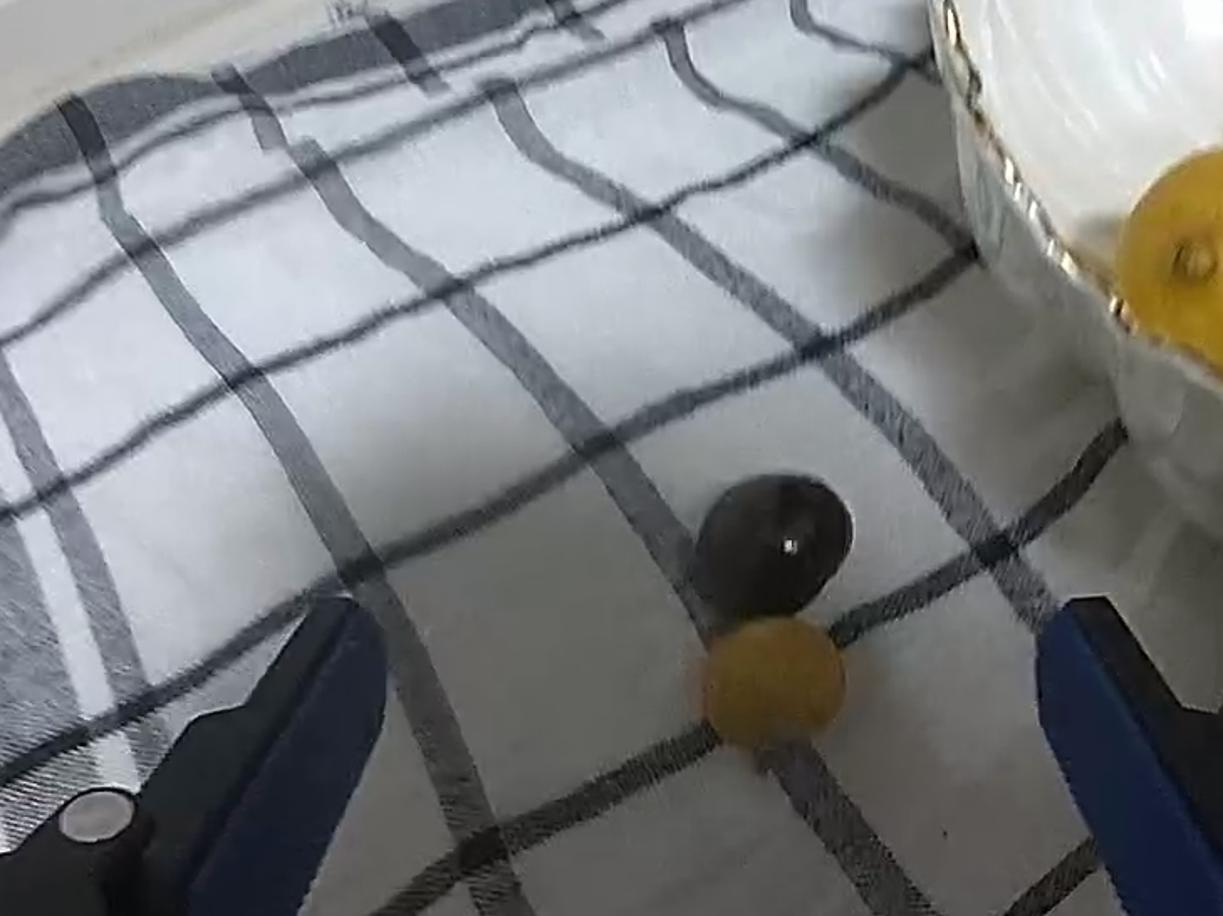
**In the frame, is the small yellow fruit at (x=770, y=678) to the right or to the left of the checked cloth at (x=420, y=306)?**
Right

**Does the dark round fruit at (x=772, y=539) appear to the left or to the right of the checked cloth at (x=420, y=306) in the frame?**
Right

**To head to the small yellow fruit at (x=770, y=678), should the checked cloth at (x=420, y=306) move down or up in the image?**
Down

